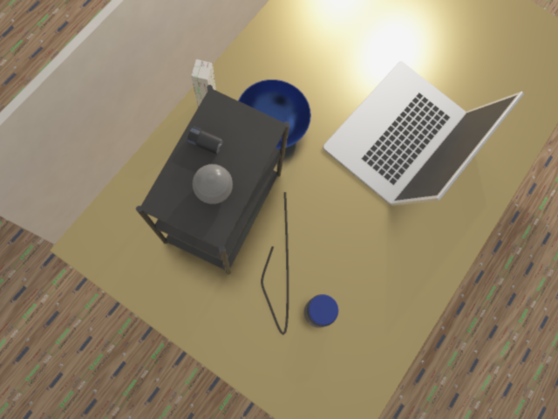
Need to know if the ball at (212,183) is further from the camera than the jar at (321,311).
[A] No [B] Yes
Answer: A
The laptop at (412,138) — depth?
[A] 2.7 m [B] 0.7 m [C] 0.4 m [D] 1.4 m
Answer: D
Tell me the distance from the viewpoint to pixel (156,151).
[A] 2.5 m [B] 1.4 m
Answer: B
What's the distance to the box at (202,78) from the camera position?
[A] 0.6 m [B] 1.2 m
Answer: B
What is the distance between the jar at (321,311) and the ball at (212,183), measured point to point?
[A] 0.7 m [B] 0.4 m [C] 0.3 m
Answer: B
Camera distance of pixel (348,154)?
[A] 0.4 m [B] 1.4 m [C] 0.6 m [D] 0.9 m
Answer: B
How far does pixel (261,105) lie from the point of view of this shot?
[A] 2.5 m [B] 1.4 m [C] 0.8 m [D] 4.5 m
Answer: B
